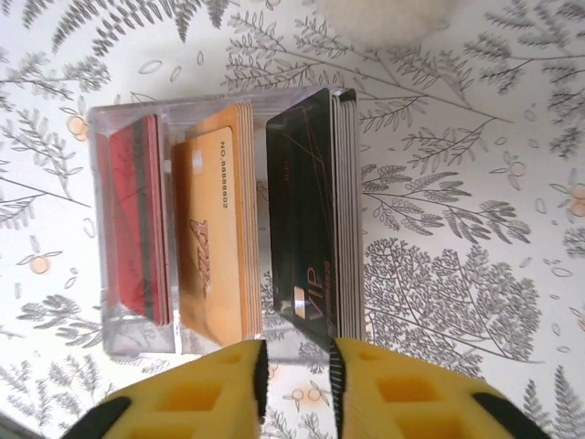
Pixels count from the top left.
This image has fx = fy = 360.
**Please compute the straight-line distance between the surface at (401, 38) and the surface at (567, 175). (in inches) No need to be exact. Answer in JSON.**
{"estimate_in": 5}

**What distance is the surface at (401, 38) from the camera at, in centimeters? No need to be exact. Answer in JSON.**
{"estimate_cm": 16}

